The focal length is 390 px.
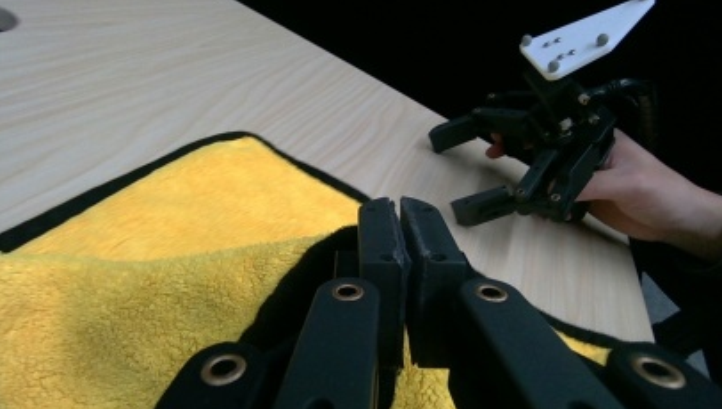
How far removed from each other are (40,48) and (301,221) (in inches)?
8.68

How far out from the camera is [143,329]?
120 mm

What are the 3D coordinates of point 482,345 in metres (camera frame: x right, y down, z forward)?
(0.019, 0.022, 0.061)

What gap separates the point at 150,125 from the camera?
24.5 cm

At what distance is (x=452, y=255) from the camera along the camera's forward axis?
0.265 feet

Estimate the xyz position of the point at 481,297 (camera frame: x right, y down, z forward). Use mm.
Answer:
(22, 17, 69)

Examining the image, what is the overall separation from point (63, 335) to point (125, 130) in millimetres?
157

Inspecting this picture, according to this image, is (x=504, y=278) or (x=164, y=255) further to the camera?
(x=504, y=278)

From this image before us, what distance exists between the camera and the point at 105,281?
128mm

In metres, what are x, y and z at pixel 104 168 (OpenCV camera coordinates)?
(-0.139, -0.020, 0.207)

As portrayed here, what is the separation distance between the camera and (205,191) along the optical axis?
21.7 cm

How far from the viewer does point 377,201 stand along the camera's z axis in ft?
0.375

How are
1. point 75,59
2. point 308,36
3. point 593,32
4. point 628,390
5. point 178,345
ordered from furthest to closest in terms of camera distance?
point 308,36 → point 75,59 → point 593,32 → point 178,345 → point 628,390

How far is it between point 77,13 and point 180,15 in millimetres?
90

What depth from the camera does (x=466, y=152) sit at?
382 millimetres

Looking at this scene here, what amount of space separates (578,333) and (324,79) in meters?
0.306

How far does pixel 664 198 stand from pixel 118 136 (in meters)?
0.368

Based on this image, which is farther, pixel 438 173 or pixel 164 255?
pixel 438 173

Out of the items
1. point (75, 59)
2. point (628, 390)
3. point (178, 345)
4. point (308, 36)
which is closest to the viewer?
point (628, 390)

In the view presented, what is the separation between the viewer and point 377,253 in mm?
82

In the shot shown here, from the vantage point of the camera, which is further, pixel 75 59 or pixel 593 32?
pixel 75 59

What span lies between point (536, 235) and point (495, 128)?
9.6cm

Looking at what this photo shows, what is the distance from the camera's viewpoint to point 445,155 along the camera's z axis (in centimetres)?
36.0
